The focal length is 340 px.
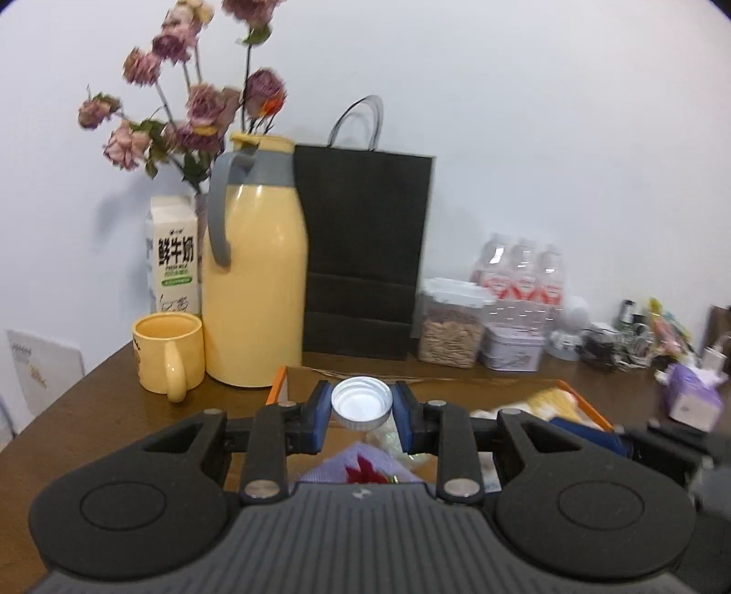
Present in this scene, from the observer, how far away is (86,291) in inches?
24.54

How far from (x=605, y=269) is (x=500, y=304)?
12.13 inches

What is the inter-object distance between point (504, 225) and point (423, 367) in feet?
1.044

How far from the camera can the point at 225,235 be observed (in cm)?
33.2

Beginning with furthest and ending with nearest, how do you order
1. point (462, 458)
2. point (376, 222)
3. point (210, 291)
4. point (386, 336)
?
point (386, 336) → point (376, 222) → point (210, 291) → point (462, 458)

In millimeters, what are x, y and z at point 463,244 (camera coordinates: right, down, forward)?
(189, -115, 618)

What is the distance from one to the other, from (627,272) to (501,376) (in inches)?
18.21

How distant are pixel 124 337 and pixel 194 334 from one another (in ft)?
1.513

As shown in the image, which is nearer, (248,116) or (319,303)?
(248,116)

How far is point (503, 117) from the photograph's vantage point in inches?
21.41

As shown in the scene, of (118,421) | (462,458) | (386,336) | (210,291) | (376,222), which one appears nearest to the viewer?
(462,458)

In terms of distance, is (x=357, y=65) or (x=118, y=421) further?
(x=357, y=65)

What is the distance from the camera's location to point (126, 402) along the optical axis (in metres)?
0.320

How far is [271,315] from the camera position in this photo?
15.65 inches

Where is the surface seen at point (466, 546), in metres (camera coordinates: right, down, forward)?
(0.017, 0.039, 0.043)

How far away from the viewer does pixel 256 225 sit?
0.362 m

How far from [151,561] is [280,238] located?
374mm

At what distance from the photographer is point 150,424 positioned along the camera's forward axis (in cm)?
29.8

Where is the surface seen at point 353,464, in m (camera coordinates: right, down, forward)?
(-0.008, 0.126, 0.250)

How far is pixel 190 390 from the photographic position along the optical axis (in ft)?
1.238

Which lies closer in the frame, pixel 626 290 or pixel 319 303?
pixel 319 303

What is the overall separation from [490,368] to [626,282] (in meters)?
0.457

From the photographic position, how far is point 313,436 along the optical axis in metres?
0.097
